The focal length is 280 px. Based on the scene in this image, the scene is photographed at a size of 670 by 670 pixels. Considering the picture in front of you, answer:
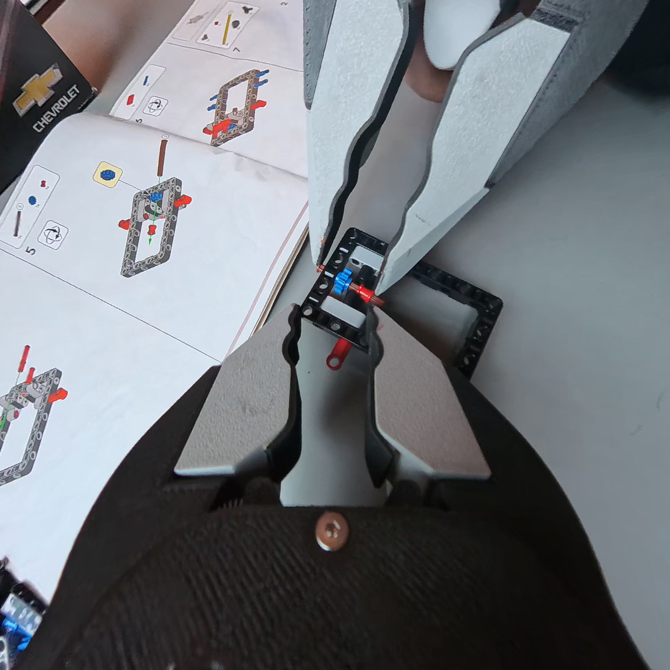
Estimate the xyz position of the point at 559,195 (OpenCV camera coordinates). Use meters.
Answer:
(0.137, -0.085, 0.172)

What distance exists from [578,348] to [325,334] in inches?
5.32

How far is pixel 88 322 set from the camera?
0.172 m

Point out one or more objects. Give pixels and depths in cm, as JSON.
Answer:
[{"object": "booklet", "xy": [203, 217], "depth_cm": 18.1}]

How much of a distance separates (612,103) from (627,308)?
145 mm

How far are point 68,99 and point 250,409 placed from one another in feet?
0.996

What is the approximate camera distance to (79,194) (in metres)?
0.186

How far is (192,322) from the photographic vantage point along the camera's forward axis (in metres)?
0.167

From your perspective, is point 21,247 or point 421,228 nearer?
point 421,228

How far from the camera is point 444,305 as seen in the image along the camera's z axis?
16.0 cm

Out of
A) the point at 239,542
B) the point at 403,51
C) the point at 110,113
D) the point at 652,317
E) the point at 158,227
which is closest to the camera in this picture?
the point at 239,542

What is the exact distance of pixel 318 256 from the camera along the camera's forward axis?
0.142 meters

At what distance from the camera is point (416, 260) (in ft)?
0.427

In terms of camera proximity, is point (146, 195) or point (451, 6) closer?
point (451, 6)

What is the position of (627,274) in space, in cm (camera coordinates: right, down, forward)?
(16.3, -3.3, 15.6)

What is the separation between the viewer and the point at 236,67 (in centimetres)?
21.7

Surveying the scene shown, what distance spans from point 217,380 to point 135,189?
177 millimetres

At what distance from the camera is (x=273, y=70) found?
213 millimetres
